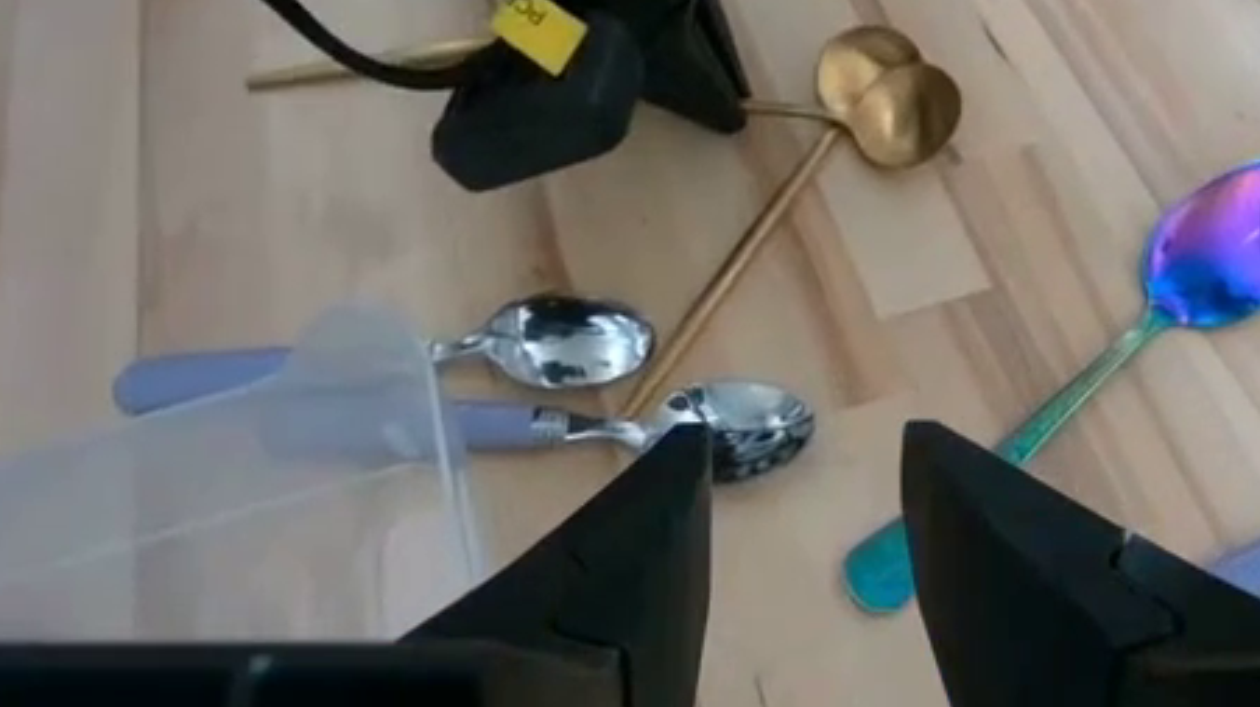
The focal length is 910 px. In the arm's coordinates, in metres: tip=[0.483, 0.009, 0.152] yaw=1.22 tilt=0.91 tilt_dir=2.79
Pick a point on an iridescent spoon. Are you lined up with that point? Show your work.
Iridescent spoon: pixel (1233, 250)
Going straight down, the gripper lands at: (774, 673)
Gap right in the image ≈ 0.146 m
Gap up in the image ≈ 0.122 m
Image right, in the arm's axes = (cos(yaw), sin(yaw)) = (cos(1.22), sin(1.22)) = (0.344, 0.939)
Image up, in the arm's axes = (-sin(yaw), cos(yaw)) = (-0.939, 0.344)
Move = gap right * image right + gap up * image up = 0.146 * (0.344, 0.939) + 0.122 * (-0.939, 0.344) = (-0.064, 0.179) m
Goal = tip + move = (0.483, 0.009) + (-0.064, 0.179) = (0.419, 0.188) m
Distance to move = sqrt((-0.064)^2 + 0.179^2) = 0.190 m
Lined up (within 0.02 m)? 0.190 >= 0.02, so no
